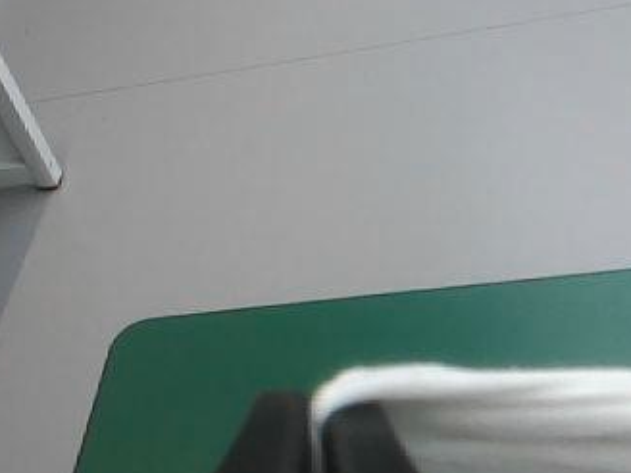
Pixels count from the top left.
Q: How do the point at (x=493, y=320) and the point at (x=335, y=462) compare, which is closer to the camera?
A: The point at (x=335, y=462).
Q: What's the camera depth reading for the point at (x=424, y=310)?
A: 30.1 inches.
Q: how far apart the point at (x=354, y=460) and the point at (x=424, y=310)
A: 26.5 inches.
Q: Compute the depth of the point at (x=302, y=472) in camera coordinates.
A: 3.9 inches.
